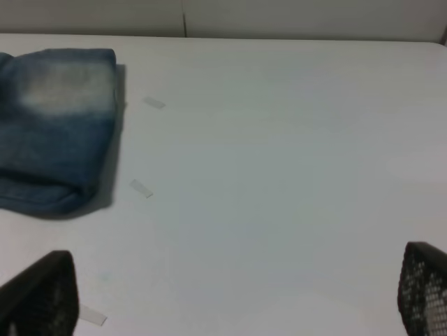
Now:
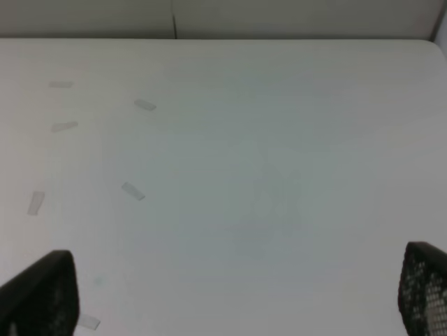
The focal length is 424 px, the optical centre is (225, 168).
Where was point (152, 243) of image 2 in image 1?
[160, 241]
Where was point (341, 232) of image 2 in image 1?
[348, 234]
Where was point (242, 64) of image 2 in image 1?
[252, 63]
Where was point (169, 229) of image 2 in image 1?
[176, 227]
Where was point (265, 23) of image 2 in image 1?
[275, 23]
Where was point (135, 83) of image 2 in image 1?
[145, 81]
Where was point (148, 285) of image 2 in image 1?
[155, 282]
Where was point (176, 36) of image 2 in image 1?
[186, 35]
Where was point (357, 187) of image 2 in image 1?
[366, 190]
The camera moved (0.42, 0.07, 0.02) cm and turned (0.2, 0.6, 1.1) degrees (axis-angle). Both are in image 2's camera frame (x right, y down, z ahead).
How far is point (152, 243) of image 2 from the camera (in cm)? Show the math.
Same point in image 1: (160, 241)
Lens distortion: small
Corrected for the turn = (160, 241) rotated by (-0.2, -0.6, -1.1) degrees = (157, 244)
Disparity in x = 157 − 152 = 5 px, too small to triangulate
Estimated depth ≈ 42.4 cm
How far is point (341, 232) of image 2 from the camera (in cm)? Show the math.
Same point in image 1: (348, 234)
Lens distortion: small
Corrected for the turn = (348, 234) rotated by (-0.2, -0.6, -1.1) degrees = (345, 233)
Disparity in x = 345 − 341 = 4 px, too small to triangulate
Estimated depth ≈ 43.1 cm
